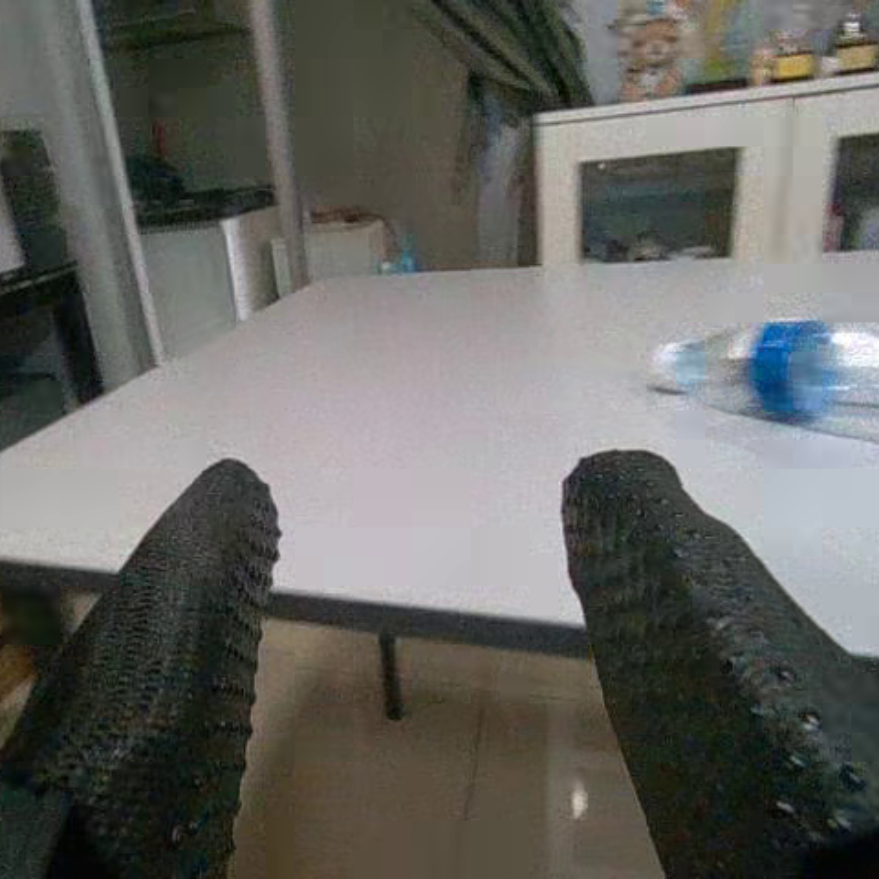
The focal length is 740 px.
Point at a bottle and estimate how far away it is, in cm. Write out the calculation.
Position in the image: (848, 379)
Endpoints: (795, 424), (796, 321)
Apparent size = √((796 - 795)² + (424 - 321)²) = 103 px
Physical size ≈ 5.6 cm
Depth = focal length × physical size / apparent size = 740 × 5.6 / 103 = 40.2 cm
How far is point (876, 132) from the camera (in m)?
1.053
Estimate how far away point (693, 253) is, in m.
1.197
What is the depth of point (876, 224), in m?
1.141
